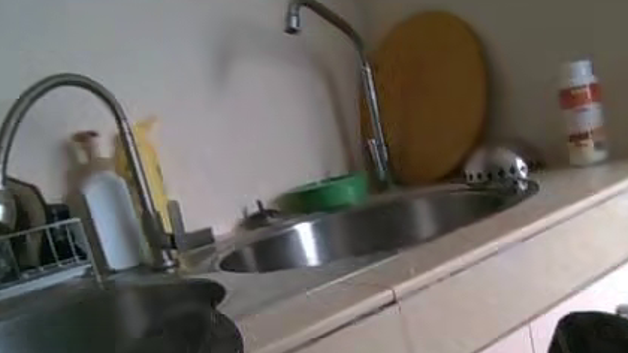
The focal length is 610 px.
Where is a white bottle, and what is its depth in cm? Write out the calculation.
Location: (106, 198)
Opposite edges: (87, 131), (127, 268)
Span in pixels = sqrt((127 - 87)**2 + (268 - 131)**2) = 143 px
Physical span ~ 18.6 cm
Distance from the camera = focal length * physical span / span in pixels = 610 * 18.6 / 143 = 79.3 cm
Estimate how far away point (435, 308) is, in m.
0.457
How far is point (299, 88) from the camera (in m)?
1.041
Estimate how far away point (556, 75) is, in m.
0.867
